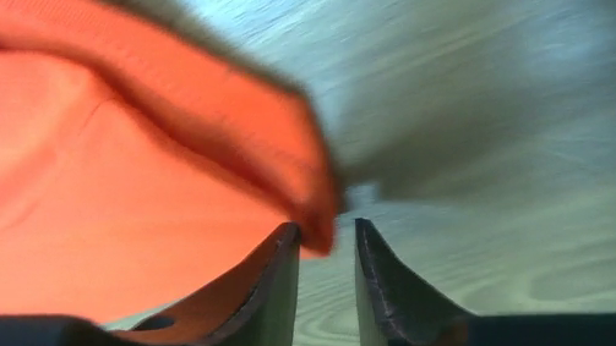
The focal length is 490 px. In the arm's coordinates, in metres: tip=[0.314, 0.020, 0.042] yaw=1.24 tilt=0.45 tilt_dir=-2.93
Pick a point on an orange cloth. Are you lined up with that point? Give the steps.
Orange cloth: at (124, 165)
Going straight down, the gripper lands at: (330, 223)
Error right in the image ≈ -0.067 m
Error up in the image ≈ 0.015 m
Image right, in the arm's axes = (cos(yaw), sin(yaw)) = (cos(1.24), sin(1.24)) = (0.325, 0.946)
Image up, in the arm's axes = (-sin(yaw), cos(yaw)) = (-0.946, 0.325)
Move = error right × image right + error up × image up = -0.067 × (0.325, 0.946) + 0.015 × (-0.946, 0.325) = (-0.036, -0.059) m
New position = tip + move = (0.314, 0.020) + (-0.036, -0.059) = (0.278, -0.039) m
Length of the move = √((-0.036)² + (-0.059)²) = 0.069 m
Lined up (within 0.02 m)? 0.069 ≥ 0.02, so no
